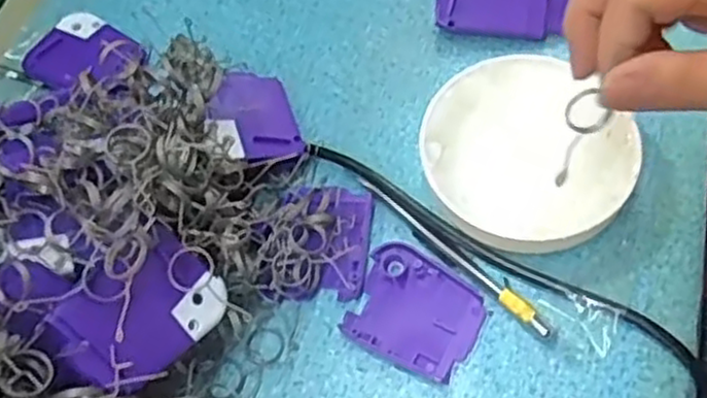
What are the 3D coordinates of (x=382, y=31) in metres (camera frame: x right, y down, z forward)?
(0.018, -0.101, 0.440)

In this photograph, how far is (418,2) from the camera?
17.52 inches

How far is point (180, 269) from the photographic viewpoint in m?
0.33

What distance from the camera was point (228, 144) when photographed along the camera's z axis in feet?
1.24

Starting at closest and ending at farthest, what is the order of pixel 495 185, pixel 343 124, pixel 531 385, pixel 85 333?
pixel 85 333 → pixel 531 385 → pixel 495 185 → pixel 343 124

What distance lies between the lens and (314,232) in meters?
0.37

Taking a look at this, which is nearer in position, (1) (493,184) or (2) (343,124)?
(1) (493,184)

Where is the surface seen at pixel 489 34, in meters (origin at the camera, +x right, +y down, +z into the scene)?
(0.079, -0.096, 0.419)

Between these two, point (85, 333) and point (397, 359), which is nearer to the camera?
point (85, 333)

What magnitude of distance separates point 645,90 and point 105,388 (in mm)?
231

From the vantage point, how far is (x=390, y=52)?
0.43m

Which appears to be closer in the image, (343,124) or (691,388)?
(691,388)

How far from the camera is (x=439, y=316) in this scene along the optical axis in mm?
351

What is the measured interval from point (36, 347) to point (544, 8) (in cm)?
30.3

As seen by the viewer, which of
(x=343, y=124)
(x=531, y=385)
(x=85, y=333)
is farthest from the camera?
(x=343, y=124)

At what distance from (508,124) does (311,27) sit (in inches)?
5.60

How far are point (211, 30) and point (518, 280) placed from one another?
9.41 inches

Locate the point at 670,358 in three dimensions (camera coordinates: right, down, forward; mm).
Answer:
(143, 71, 326)

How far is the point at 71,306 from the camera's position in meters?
0.30

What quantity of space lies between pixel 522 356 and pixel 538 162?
98 mm

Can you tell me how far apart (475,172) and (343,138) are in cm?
8.1

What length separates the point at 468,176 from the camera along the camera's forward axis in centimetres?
37.0

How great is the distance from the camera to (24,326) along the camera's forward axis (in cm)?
29.6
